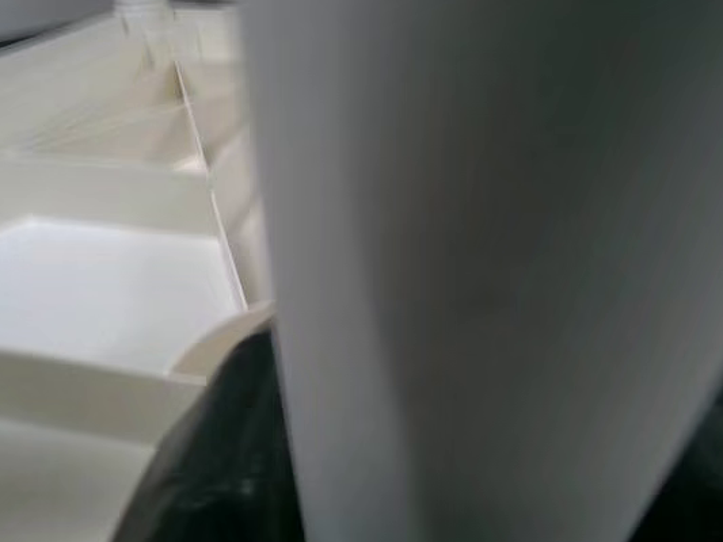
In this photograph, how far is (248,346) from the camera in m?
0.07

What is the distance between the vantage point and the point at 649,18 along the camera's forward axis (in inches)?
1.60

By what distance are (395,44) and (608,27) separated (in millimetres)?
16

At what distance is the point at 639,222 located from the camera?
0.157ft

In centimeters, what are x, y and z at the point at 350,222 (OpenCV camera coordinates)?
(-0.1, -0.5, 5.2)

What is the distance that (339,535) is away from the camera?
0.198ft

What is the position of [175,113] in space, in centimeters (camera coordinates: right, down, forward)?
(-9.9, -8.4, 29.5)

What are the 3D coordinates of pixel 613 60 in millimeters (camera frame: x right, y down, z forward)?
(20, -16, 42)

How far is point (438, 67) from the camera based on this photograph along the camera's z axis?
0.04 meters

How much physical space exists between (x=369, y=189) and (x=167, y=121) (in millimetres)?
270

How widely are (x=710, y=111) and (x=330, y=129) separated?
0.105 feet

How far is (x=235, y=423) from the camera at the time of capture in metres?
0.06

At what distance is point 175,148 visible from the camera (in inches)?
11.14

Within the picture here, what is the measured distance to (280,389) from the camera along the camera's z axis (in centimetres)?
6.1

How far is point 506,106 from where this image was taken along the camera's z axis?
44 millimetres

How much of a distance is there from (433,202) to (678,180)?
21 mm
